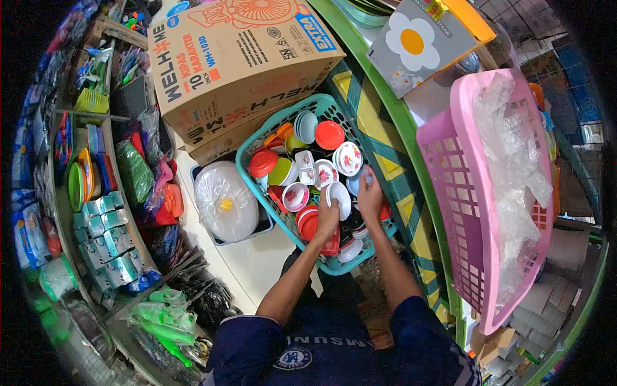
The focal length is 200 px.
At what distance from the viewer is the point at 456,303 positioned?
31.8cm

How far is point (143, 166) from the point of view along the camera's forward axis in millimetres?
920

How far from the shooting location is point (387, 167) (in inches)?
16.03

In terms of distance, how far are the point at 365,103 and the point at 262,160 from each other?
0.286m

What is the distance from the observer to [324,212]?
0.464m

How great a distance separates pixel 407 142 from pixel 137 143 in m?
1.569

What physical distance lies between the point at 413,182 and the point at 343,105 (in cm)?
24.5

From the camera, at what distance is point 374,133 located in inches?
15.83

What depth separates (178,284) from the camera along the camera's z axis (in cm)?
92.5

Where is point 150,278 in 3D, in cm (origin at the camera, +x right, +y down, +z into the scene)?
(-84.0, 45.2, 68.1)

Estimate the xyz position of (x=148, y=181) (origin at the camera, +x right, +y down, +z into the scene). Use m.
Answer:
(-1.041, -0.060, 0.926)

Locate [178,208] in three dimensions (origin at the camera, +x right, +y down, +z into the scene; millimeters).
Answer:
(-949, 121, 1155)

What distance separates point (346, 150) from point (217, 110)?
1.235 feet

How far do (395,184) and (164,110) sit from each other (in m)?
0.461

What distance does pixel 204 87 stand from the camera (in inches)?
8.84

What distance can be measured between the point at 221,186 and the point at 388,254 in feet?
1.821

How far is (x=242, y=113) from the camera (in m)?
0.386

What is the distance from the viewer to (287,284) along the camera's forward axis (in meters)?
0.384
